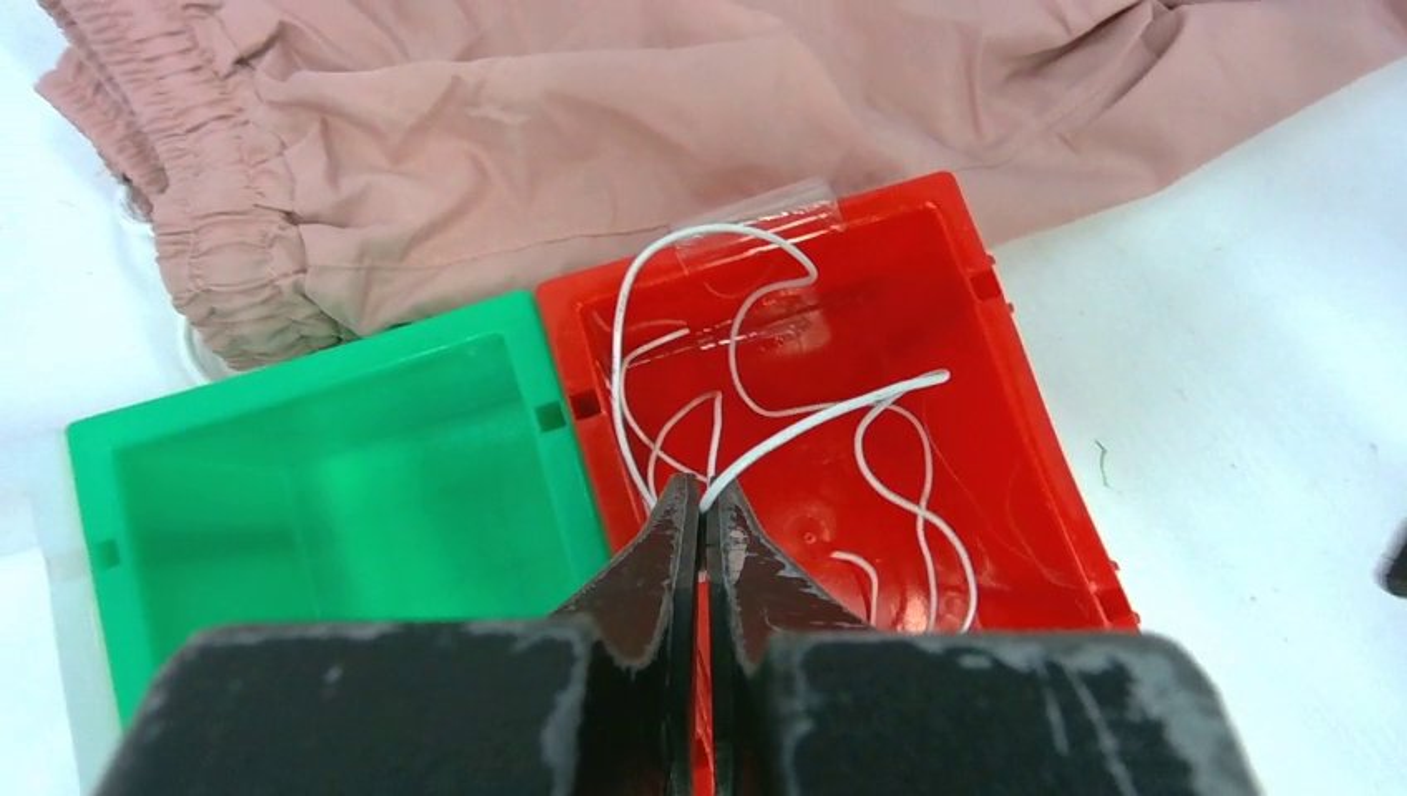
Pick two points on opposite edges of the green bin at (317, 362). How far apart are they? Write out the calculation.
Physical size ≈ 12.0 cm
Edge pixels: (93, 581), (574, 440)
Size in the image = √((574 - 93)² + (581 - 440)²) = 501 px
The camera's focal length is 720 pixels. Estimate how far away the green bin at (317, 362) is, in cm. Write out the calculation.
Depth = focal length × physical size / size in the image = 720 × 12.0 / 501 = 17.2 cm
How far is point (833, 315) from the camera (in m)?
0.260
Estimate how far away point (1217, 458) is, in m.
0.266
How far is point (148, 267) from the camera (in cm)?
26.3
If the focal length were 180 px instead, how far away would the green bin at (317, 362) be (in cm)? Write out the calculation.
Depth = focal length × physical size / size in the image = 180 × 12.0 / 501 = 4.3 cm
